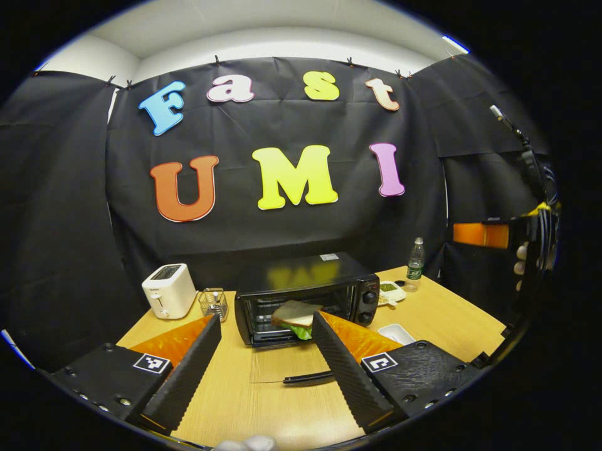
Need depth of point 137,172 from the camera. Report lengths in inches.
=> 23.8
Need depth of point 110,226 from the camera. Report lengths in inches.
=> 21.7
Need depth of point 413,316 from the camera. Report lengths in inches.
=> 18.0
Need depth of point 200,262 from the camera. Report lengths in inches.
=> 27.6
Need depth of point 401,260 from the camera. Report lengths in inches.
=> 35.9
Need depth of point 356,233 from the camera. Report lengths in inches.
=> 32.7
